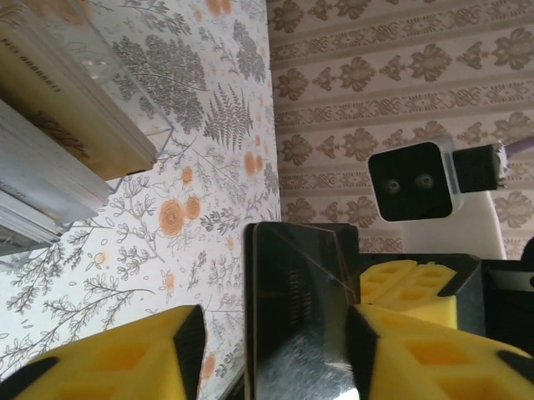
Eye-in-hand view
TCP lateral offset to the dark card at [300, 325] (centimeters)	right 0.7
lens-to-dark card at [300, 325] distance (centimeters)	9.0
